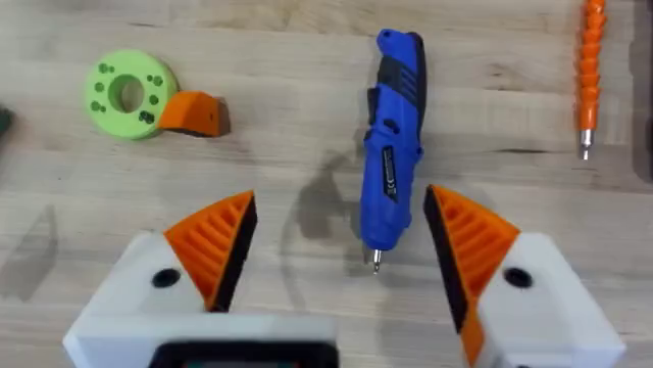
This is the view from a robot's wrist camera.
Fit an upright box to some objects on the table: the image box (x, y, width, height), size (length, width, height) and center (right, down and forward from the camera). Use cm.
- orange plastic piece: [157, 91, 64, 46]; [3.9, 2.7, 8.8]; [-12.0, -6.3, 34.5] cm

